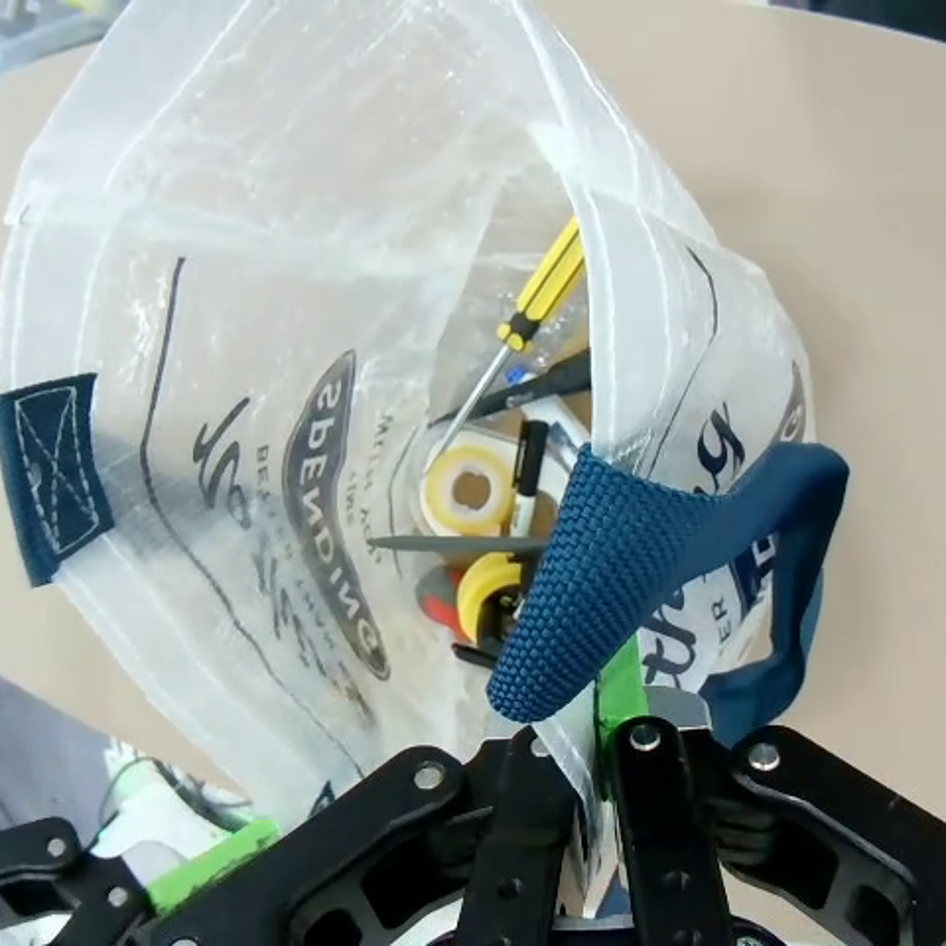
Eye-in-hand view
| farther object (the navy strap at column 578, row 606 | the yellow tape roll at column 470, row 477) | yellow tape roll |
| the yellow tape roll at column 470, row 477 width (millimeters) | 48 |
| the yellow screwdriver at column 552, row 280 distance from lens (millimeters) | 343 |
